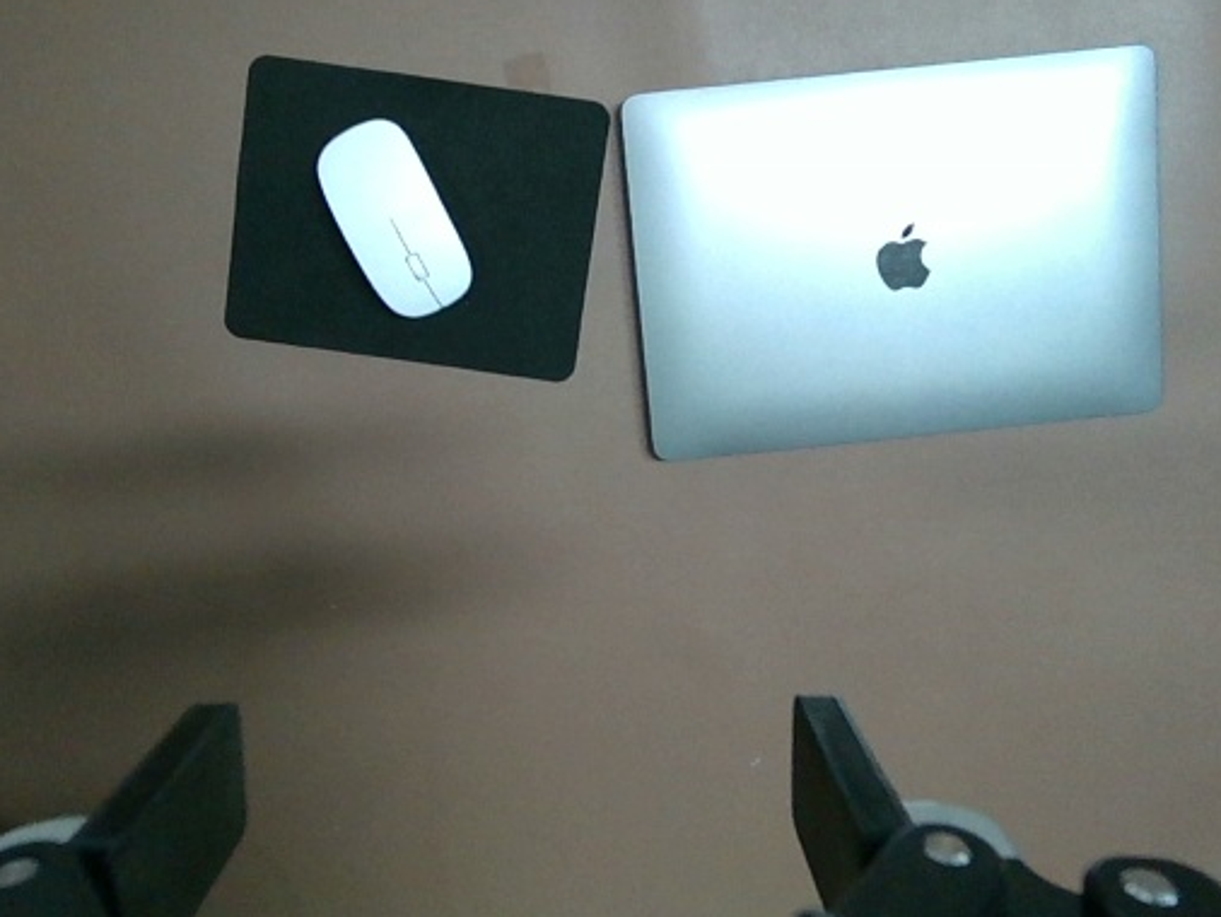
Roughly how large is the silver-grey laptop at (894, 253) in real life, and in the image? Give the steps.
True size: about 30.2 cm
Edge pixels: (638, 279), (1157, 228)
Size in pixels = sqrt((1157 - 638)^2 + (279 - 228)^2) = 521 px
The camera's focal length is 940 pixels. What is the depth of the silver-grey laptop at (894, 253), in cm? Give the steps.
Distance = focal length * true size / size in pixels = 940 * 30.2 / 521 = 54.5 cm
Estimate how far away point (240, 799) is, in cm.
14.8
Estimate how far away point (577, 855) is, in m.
0.591
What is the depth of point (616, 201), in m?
0.536
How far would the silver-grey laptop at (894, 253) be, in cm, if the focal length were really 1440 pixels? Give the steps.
Distance = focal length * true size / size in pixels = 1440 * 30.2 / 521 = 83.5 cm
